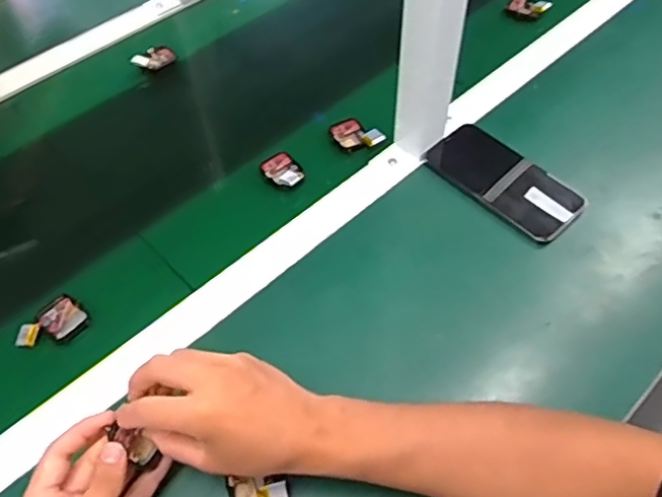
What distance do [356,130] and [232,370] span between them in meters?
0.345

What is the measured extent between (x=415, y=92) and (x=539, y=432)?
1.111 ft

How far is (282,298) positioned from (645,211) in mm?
365

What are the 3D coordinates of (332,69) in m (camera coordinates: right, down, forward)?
(0.002, -0.311, 1.029)

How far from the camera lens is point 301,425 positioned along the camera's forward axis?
0.393m

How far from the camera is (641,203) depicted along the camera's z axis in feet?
1.942

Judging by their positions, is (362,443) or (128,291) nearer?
(362,443)

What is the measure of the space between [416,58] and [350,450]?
356 millimetres

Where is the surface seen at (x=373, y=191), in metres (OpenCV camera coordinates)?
(0.044, -0.059, 0.610)

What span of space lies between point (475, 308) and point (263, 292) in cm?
19.0

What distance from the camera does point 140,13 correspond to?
2.622 feet

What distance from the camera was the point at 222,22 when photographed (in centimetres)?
85.4

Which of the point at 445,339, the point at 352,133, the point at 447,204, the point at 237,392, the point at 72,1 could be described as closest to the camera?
the point at 237,392

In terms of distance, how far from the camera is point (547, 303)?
520 millimetres

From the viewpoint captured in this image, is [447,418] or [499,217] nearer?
[447,418]

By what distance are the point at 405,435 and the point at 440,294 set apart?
0.551 feet

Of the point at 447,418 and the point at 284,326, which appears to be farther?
the point at 284,326

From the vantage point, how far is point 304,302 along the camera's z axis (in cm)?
52.5

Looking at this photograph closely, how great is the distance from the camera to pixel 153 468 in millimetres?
427

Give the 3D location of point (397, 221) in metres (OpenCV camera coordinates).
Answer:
(0.063, -0.025, 0.557)

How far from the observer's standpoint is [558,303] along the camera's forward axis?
20.46 inches

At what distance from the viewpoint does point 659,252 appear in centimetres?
55.2

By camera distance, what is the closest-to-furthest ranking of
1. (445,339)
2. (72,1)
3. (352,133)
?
1. (445,339)
2. (352,133)
3. (72,1)
